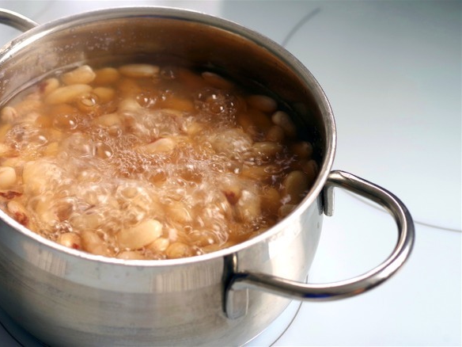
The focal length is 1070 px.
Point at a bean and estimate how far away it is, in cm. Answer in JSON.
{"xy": [139, 234], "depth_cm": 45.4}
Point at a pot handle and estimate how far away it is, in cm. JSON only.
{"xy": [342, 285], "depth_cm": 40.9}
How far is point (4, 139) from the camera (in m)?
0.516
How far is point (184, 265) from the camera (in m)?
0.405
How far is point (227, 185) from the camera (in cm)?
49.4
